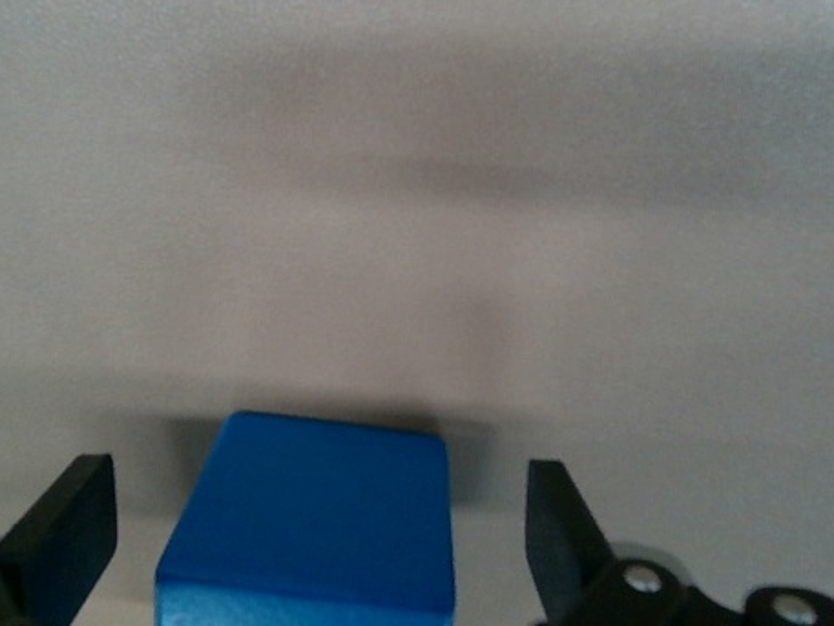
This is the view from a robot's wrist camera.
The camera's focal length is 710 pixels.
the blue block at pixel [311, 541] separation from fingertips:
3.8 cm
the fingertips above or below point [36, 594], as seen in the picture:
above
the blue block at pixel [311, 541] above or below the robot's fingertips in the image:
below
